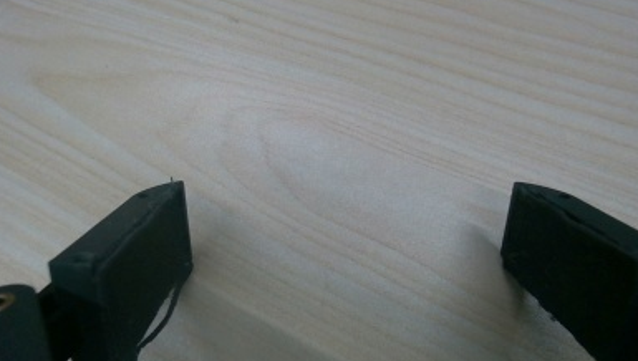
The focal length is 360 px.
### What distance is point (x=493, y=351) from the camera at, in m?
0.090 metres

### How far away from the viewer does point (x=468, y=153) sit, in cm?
11.5 centimetres

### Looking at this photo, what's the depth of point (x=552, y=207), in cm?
7.1 centimetres

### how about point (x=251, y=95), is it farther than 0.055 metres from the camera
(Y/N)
Y

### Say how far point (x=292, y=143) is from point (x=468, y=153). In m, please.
0.056 metres

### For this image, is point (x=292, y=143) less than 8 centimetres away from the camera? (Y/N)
N

